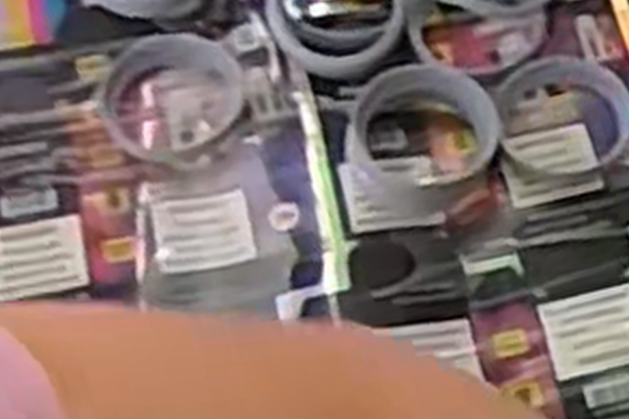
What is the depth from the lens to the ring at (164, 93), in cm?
60.6
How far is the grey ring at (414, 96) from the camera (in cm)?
60.1
